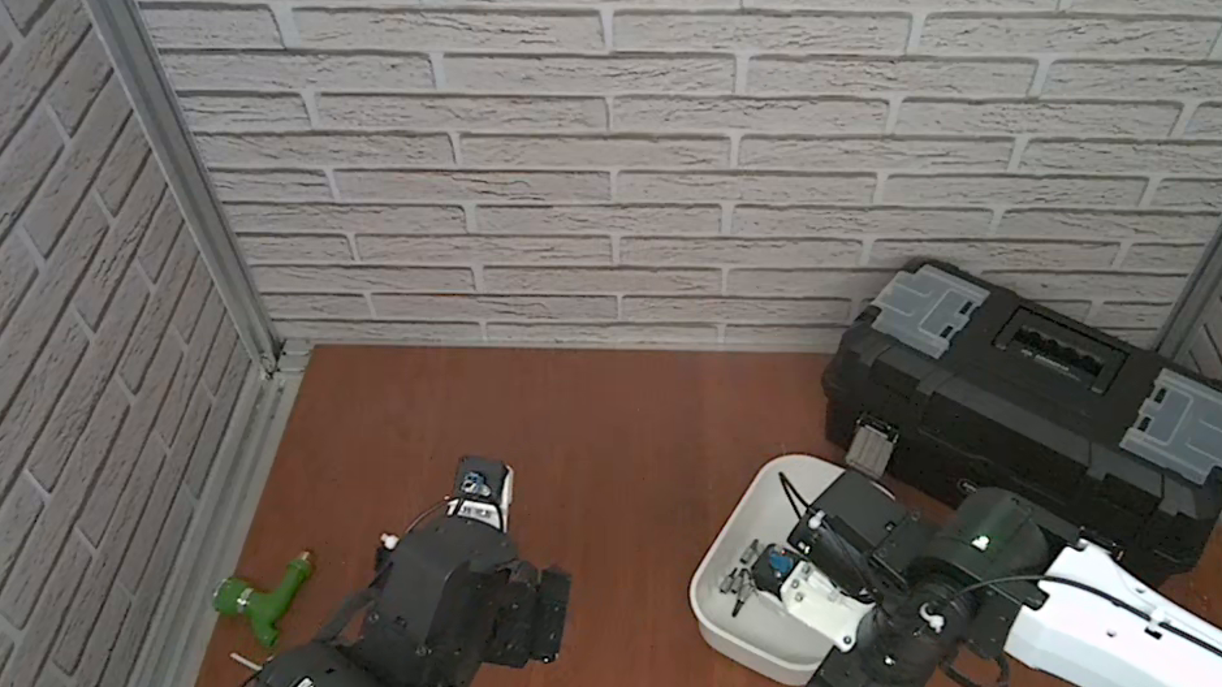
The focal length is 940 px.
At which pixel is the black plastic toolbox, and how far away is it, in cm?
(1151, 453), 90.1 cm
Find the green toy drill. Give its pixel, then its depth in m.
(264, 606), 0.971 m
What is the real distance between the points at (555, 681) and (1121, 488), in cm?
58.1
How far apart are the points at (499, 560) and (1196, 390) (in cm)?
75.5
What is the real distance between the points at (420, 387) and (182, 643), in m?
0.40
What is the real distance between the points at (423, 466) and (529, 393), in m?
0.17
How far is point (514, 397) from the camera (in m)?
1.18
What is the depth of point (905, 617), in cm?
55.3
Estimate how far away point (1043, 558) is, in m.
0.51
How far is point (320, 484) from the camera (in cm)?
109.8
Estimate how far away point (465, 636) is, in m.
0.55
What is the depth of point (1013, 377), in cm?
96.9
